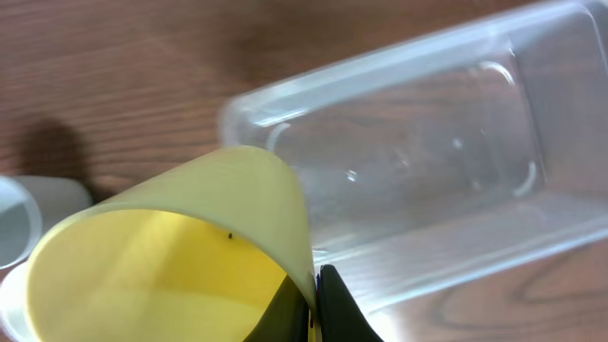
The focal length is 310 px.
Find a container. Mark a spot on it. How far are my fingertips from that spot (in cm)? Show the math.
Where the fingertips would meet: pixel (304, 284), depth ≈ 9.5 cm
Container: pixel (438, 136), depth ≈ 33.1 cm
Ahead = object depth - fingertip depth = 33.1 - 9.5 = 23.6 cm
Right of the fingertips ≈ 14.1 cm
Down from the fingertips ≈ -7.4 cm
Total distance = √(ahead² + right² + down²) = √(23.6² + 14.1² + (-7.4)²) = 28.5 cm
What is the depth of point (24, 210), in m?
0.296
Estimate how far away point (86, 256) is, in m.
0.089
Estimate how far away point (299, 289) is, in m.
0.076
